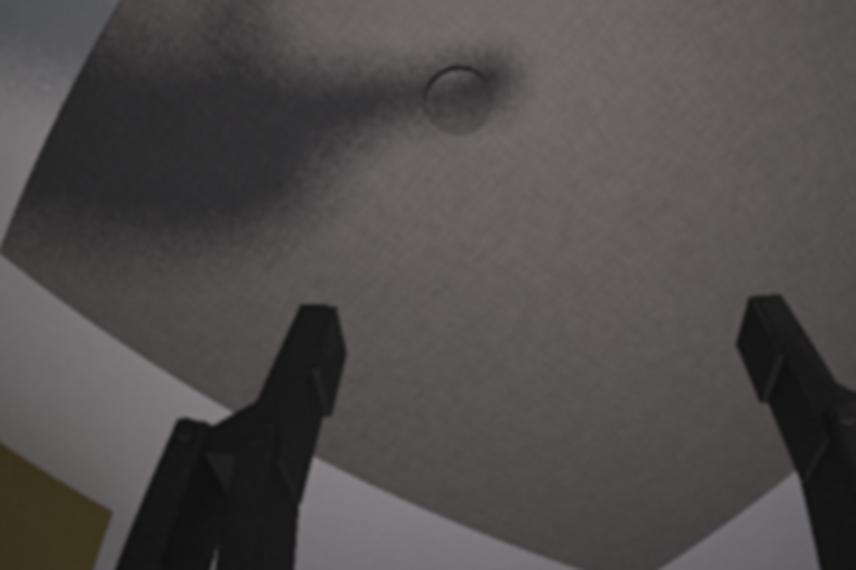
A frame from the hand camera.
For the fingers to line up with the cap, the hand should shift 3.7 cm left.
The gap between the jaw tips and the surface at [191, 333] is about 42.4 cm.
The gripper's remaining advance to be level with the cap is 27.1 cm.
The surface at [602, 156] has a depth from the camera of 44.5 cm.
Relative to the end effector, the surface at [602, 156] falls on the right.
